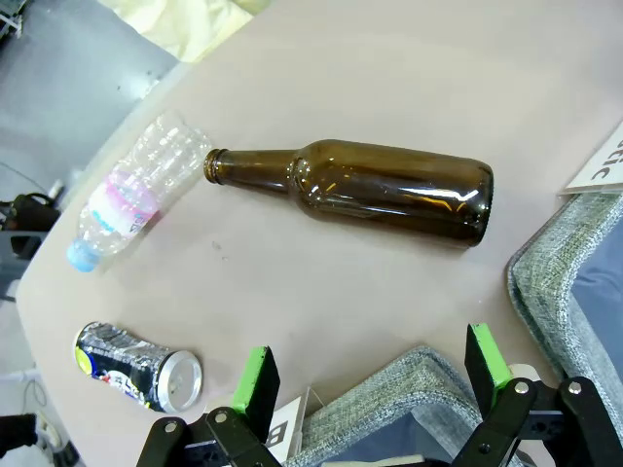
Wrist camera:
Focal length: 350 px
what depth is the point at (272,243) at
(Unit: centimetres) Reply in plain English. The depth at the point at (272,243) is 26.3 centimetres.
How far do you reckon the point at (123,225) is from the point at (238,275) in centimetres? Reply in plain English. Going straight from the point at (123,225) to the point at (238,275) covers 10.9 centimetres.
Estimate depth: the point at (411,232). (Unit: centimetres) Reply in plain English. The point at (411,232) has a depth from the camera of 20.2 centimetres.
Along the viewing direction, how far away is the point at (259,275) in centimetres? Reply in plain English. The depth of the point at (259,275) is 26.3 centimetres.
